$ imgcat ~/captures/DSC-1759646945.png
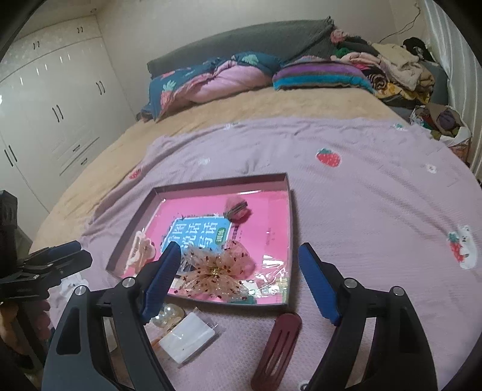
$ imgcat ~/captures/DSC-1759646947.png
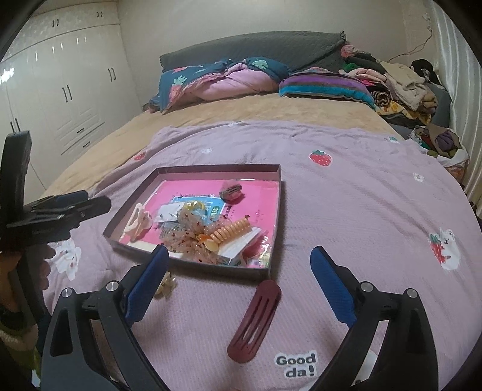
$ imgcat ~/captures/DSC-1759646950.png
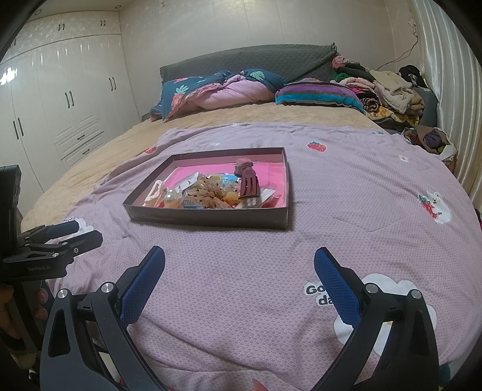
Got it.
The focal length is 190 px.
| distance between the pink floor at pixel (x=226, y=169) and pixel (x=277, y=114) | 60.8 centimetres. |
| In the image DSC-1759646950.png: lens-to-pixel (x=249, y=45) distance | 165.5 centimetres. |
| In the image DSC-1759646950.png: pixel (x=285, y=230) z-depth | 25.9 centimetres. |
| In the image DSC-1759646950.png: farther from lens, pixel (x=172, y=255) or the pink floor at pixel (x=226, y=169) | The pink floor at pixel (x=226, y=169). |
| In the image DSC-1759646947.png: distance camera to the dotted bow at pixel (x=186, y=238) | 25.5 centimetres. |
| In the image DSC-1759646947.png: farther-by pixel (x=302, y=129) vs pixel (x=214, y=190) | 17.1 centimetres. |
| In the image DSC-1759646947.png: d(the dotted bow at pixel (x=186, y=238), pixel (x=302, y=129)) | 49.6 centimetres. |
